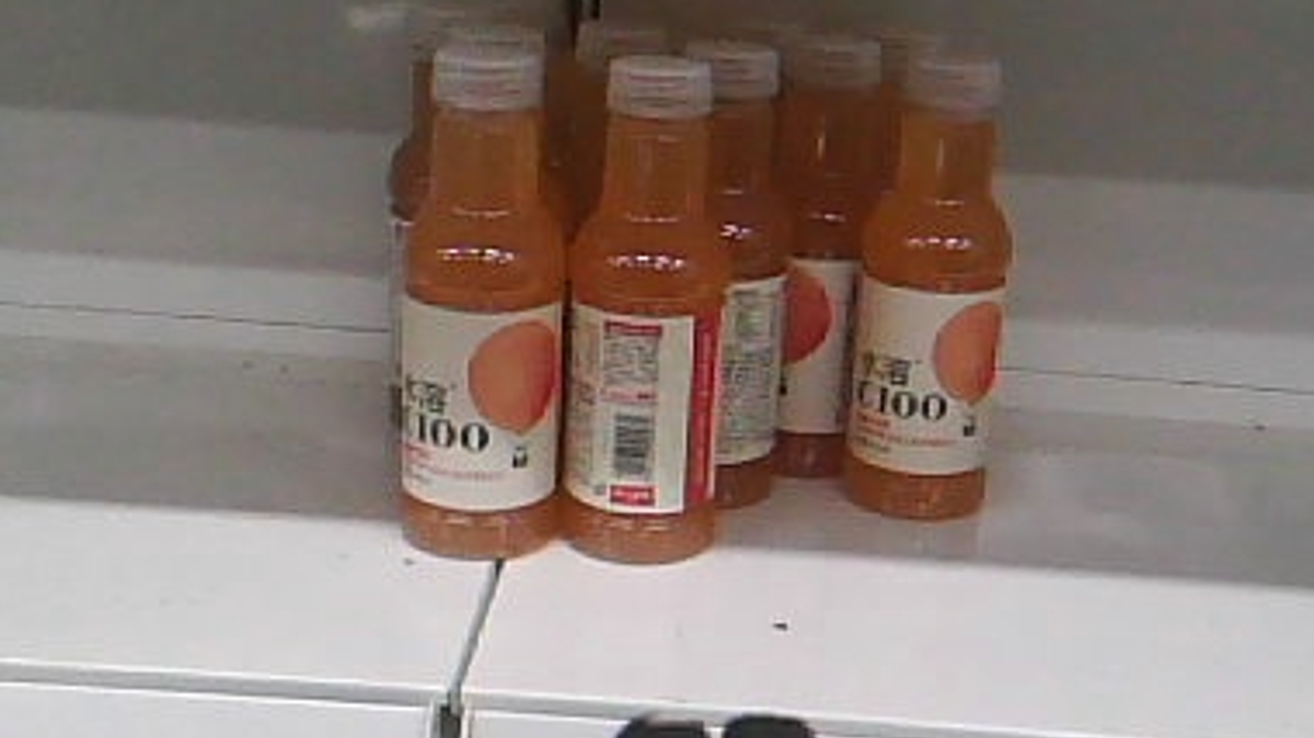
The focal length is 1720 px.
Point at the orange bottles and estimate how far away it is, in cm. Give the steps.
Pixel: (646, 299)
Edge pixels: (639, 563), (658, 57)
Span in the image = √((658 - 639)² + (563 - 57)²) = 506 px
True span ≈ 19.6 cm
Depth = focal length × true span / span in the image = 1720 × 19.6 / 506 = 66.6 cm
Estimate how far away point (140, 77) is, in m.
0.85
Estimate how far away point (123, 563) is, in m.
0.66
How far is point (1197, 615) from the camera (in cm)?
67.4
